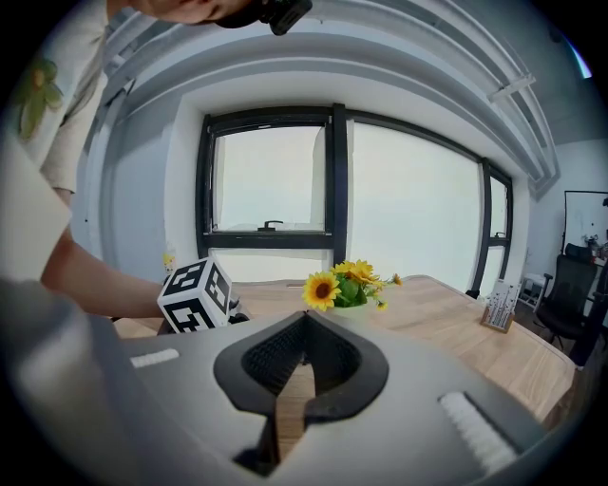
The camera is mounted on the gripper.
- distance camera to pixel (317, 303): 282mm.
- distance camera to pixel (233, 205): 874mm.
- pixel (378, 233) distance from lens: 922mm.
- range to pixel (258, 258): 901mm.
